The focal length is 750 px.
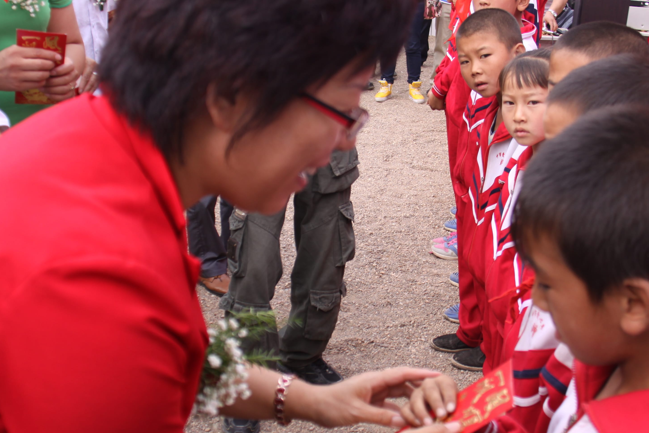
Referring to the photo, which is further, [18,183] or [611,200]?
[611,200]

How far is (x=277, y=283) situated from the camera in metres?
4.14

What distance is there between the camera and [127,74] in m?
1.11

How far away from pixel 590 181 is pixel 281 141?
1.74 ft

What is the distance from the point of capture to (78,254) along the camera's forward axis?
3.03ft

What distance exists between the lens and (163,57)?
42.4 inches

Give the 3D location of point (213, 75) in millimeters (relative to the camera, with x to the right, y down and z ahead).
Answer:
(-154, -196, 1062)

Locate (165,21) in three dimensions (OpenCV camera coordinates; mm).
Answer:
(-223, -273, 1072)

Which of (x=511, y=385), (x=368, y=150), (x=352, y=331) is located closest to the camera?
(x=511, y=385)

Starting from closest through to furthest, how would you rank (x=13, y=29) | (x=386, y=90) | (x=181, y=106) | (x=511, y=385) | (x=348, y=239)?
1. (x=181, y=106)
2. (x=511, y=385)
3. (x=13, y=29)
4. (x=348, y=239)
5. (x=386, y=90)

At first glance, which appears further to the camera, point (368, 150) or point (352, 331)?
point (368, 150)

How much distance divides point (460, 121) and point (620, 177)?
3291mm

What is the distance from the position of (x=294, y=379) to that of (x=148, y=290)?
762 mm

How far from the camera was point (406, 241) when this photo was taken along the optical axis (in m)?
5.71

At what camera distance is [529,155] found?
108 inches

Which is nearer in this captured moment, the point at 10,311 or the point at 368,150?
the point at 10,311

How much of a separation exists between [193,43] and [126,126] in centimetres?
17

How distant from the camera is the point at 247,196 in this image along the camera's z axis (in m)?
1.21

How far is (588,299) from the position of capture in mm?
1262

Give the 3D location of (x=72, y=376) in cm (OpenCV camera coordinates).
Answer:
(-31, 19, 90)

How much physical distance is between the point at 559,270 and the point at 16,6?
8.01 feet

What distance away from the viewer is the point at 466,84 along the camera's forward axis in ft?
14.1

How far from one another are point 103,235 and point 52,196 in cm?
10
